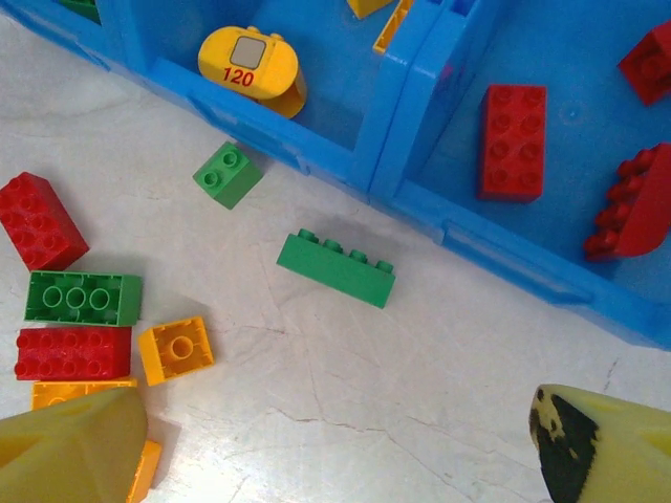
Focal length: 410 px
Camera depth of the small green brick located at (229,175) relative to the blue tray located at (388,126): farther.
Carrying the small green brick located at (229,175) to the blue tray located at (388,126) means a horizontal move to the right in the frame.
